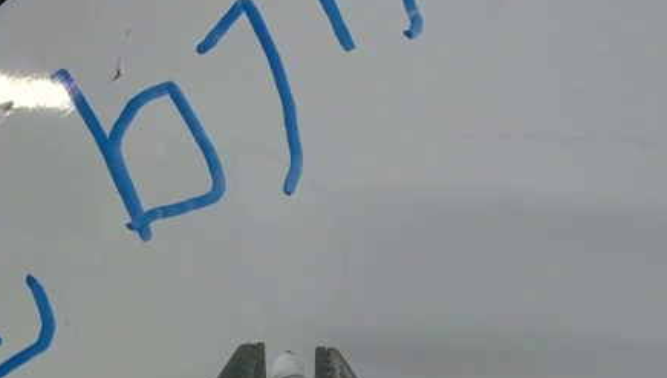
Estimate depth: the surface at 571,72.
21.5cm
At what distance from the camera does the surface at 109,257 appear?
18.5cm
closer one? the surface at 103,153 / the surface at 634,106
the surface at 103,153
Range to the surface at 435,231?
20.5cm
How far is the surface at 435,231 located from the surface at 103,153?
10.0cm
Is the surface at 314,198 more distant from the camera than 40cm? Return a boolean.
false
What distance is there between the surface at 363,37 and the surface at 634,106?
9.2cm
